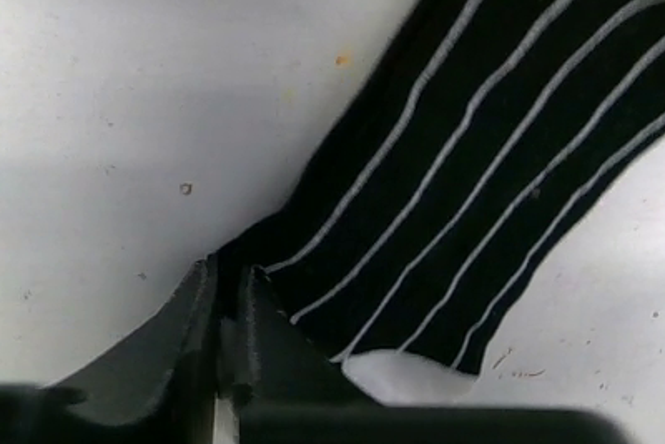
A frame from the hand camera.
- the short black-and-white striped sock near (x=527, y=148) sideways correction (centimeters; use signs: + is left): -7.1
